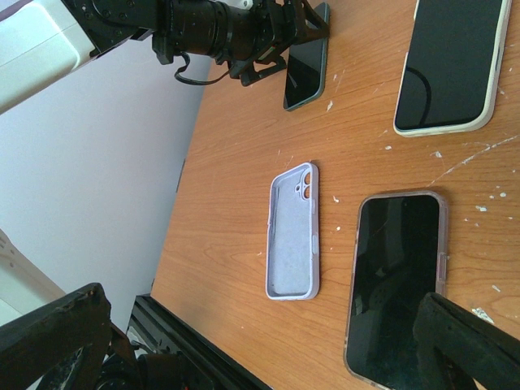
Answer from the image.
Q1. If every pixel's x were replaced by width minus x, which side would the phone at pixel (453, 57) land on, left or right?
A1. left

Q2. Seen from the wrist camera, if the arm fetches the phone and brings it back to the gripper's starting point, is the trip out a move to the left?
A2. no

